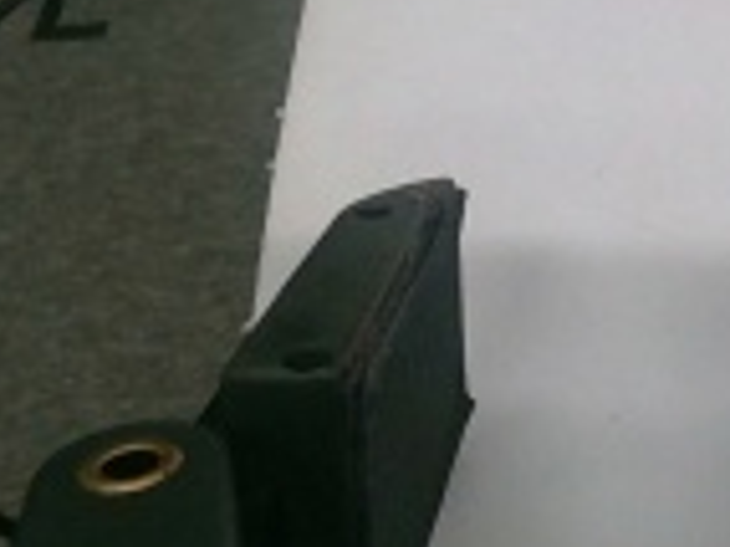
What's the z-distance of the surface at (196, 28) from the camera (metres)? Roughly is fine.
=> 1.11
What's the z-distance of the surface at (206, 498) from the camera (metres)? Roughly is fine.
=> 0.07
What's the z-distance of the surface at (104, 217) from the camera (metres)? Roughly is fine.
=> 1.02
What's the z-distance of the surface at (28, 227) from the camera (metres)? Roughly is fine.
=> 1.03
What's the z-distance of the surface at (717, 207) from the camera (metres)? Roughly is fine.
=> 0.13
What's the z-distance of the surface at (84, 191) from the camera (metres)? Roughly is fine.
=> 1.04
